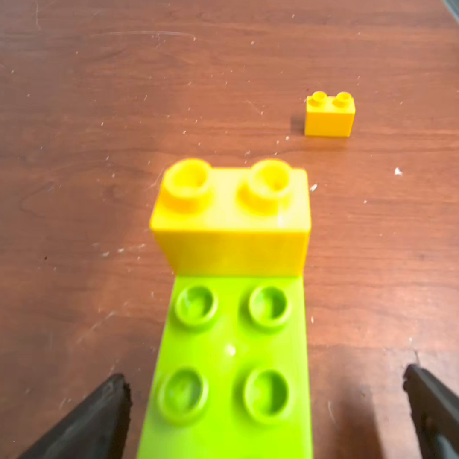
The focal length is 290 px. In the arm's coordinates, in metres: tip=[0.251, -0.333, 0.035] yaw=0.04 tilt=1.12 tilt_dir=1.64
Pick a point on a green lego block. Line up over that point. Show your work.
Green lego block: pixel (227, 409)
Where the gripper would land: (272, 380)
Error right in the picture ≈ -0.009 m
Error up in the picture ≈ -0.011 m
Picture right, in the arm's axes = (cos(yaw), sin(yaw)) = (cos(0.04), sin(0.04)) = (0.999, 0.040)
Picture up, in the arm's axes = (-sin(yaw), cos(yaw)) = (-0.040, 0.999)
Move = error right · picture right + error up · picture up = -0.009 · (0.999, 0.040) + (-0.011) · (-0.040, 0.999) = (-0.009, -0.011) m
Target = tip + move = (0.251, -0.333) + (-0.009, -0.011) = (0.242, -0.344) m
Distance to move = √((-0.009)² + (-0.011)²) = 0.014 m
Already lined up (within 0.02 m)? 0.014 < 0.02, so yes
